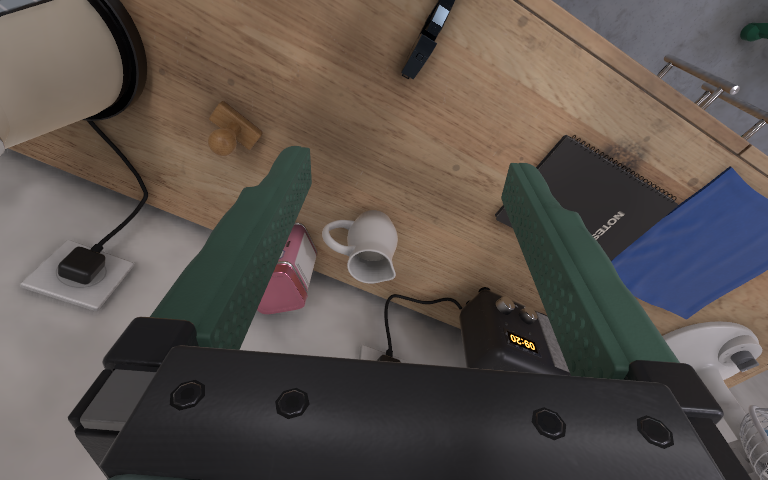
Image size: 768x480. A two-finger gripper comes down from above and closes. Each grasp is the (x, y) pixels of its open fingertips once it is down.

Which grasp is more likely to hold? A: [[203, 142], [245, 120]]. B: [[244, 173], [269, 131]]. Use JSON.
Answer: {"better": "A", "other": "misses"}

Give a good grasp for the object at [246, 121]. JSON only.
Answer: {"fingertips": [[206, 117], [247, 153]]}

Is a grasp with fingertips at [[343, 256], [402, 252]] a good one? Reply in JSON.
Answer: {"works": true}

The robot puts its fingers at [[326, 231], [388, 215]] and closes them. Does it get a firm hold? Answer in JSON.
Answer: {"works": false, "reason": "finger_hits_object"}

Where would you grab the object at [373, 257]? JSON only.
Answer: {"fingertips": [[342, 259], [400, 243]]}

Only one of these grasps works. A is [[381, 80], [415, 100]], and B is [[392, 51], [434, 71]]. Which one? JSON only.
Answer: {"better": "B", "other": "misses"}

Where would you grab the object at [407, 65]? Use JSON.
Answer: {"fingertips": [[402, 45], [432, 63]]}

